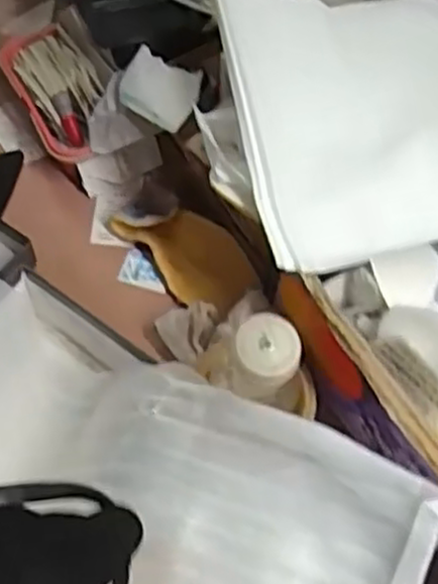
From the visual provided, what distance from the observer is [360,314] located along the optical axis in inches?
24.93

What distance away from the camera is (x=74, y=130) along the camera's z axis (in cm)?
69.5

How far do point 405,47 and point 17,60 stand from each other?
14.21 inches

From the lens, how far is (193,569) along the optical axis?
17.99 inches

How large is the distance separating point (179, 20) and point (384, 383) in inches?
14.12

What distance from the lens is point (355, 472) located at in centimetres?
47.4

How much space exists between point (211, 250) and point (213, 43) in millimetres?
182

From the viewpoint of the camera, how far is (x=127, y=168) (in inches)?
27.58

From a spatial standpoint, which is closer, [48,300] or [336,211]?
[336,211]

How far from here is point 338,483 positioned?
478 mm

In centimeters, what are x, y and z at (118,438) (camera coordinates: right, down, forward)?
(-6.7, 9.7, 50.6)

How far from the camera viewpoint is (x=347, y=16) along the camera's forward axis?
2.020 feet

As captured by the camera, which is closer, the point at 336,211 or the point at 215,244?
the point at 336,211

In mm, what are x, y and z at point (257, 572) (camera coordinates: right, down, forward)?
(22, 167, 469)

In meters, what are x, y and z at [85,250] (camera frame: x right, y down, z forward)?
(-0.123, -0.038, 0.686)

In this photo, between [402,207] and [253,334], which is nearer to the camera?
[253,334]

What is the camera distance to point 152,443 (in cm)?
49.3

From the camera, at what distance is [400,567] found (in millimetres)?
447

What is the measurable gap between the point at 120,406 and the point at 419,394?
203 mm

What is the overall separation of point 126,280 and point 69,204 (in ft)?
0.343

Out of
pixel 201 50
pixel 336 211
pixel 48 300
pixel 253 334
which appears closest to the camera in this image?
pixel 253 334

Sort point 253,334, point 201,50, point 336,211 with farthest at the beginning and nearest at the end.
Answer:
point 201,50 > point 336,211 > point 253,334

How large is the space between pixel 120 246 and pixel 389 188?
10.06 inches
